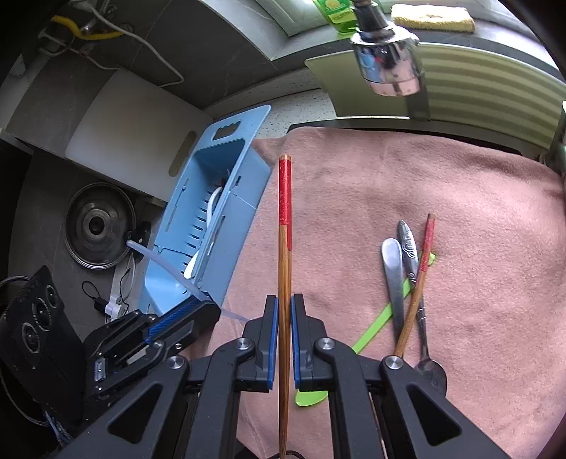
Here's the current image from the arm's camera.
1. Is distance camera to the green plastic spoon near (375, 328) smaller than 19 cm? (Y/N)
Y.
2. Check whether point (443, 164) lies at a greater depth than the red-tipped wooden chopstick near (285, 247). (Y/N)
Y.
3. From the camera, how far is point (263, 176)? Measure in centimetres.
28.6
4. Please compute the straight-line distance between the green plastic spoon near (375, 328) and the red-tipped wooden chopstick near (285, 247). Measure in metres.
0.102
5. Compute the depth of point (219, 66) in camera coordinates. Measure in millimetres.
329
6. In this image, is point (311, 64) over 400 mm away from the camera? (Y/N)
N.
